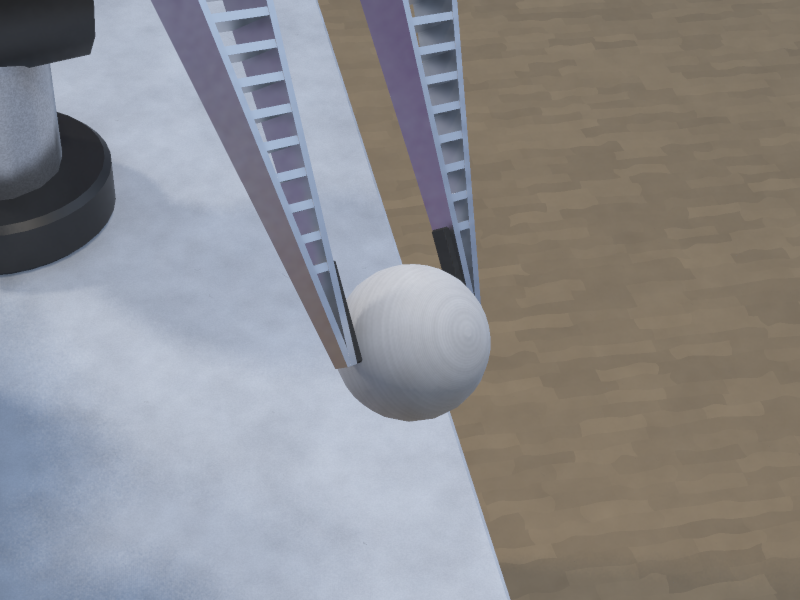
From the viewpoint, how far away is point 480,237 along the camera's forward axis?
2484mm

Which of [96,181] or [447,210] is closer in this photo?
[447,210]

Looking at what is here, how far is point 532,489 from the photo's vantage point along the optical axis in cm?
205.6

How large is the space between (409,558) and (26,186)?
345 millimetres

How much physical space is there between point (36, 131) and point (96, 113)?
6.14 inches

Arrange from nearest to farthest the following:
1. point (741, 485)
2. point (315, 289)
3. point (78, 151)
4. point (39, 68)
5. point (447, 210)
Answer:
point (315, 289), point (447, 210), point (39, 68), point (78, 151), point (741, 485)

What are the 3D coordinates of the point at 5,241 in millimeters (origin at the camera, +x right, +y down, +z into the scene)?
(-229, -34, 936)

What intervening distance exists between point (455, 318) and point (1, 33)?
533 mm

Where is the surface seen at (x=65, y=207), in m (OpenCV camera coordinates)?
(-0.197, -0.054, 0.950)

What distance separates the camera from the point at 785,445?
2128 mm

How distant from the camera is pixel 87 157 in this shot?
39.02 inches

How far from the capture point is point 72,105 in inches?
43.51

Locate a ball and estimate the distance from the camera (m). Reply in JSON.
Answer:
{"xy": [416, 342], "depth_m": 0.418}

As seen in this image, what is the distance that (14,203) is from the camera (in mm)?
951

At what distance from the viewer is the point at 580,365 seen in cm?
224.9

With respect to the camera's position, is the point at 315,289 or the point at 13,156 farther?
the point at 13,156

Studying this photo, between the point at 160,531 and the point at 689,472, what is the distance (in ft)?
4.549

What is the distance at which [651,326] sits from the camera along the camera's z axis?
2320 mm
